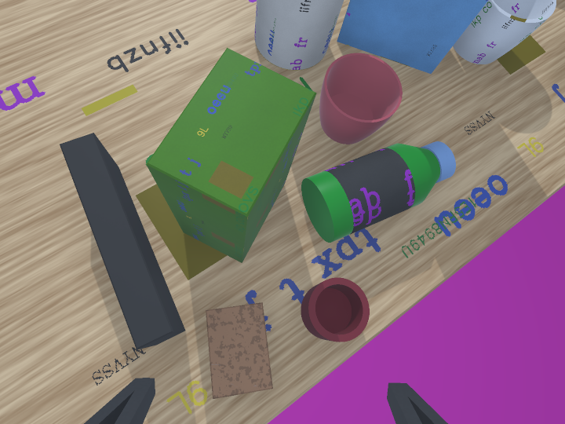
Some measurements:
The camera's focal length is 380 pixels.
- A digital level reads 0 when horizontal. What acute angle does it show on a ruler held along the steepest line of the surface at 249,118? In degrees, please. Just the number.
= 0
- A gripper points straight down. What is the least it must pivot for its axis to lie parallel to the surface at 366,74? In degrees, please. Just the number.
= 7
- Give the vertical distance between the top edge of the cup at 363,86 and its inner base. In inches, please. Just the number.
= 1.6
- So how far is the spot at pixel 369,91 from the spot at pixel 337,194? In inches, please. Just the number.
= 4.5
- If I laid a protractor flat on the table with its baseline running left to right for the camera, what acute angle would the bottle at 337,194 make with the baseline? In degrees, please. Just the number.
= 24
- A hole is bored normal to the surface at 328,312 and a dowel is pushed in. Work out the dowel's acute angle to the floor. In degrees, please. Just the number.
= 90
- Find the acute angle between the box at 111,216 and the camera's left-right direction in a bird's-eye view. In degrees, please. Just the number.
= 64
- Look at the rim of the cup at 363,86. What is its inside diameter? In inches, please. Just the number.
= 2.2
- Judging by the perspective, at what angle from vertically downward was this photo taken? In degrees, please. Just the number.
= 18
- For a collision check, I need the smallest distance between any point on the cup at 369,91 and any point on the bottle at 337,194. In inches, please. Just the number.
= 0.6
